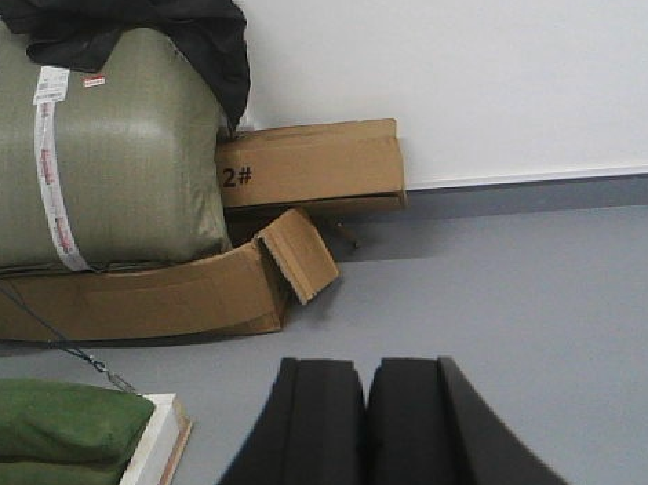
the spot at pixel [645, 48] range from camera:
1.8 m
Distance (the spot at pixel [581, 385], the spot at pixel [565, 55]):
0.9 m
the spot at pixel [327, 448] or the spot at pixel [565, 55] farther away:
the spot at pixel [565, 55]
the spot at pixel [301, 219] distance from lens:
1.8 m
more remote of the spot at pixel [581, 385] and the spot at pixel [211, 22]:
the spot at pixel [211, 22]
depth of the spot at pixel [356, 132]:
1.8 m
